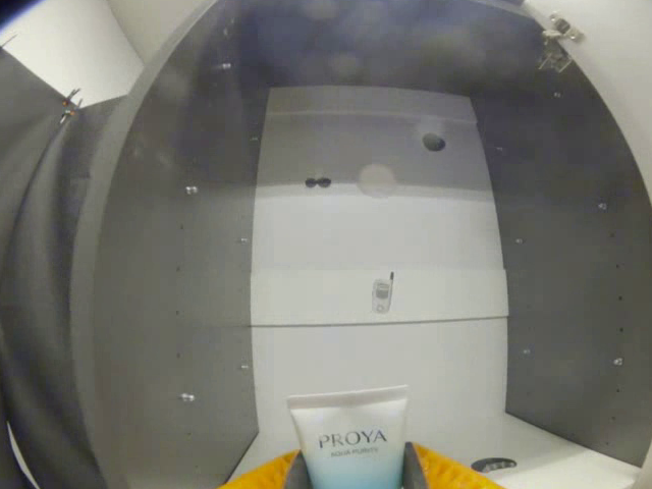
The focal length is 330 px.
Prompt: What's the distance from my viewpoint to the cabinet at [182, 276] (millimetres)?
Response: Close to 224 mm.

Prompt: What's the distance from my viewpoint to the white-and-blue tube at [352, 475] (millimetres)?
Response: Close to 102 mm.

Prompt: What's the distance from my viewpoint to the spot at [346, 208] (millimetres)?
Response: Close to 460 mm.

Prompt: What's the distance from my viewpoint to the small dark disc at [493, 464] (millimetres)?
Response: Close to 211 mm.

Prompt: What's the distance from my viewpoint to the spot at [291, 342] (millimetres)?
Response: Close to 399 mm.

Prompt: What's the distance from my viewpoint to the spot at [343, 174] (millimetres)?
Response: Close to 479 mm.

